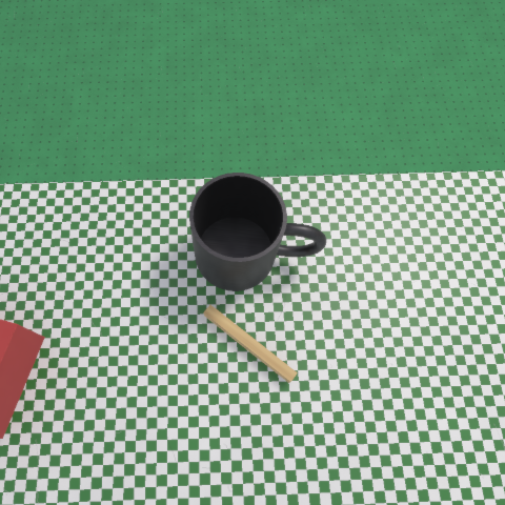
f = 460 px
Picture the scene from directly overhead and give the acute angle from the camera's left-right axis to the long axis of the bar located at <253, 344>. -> ~37 degrees.
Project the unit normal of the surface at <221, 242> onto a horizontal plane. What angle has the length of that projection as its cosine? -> ~90 degrees.
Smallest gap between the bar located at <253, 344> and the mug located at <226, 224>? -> ~0.019 m.
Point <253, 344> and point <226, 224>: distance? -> ~0.114 m.
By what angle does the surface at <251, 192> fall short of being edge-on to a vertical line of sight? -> ~0 degrees.
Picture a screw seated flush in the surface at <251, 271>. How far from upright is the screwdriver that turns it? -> ~90 degrees.
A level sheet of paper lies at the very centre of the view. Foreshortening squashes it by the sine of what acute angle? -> ~70 degrees.
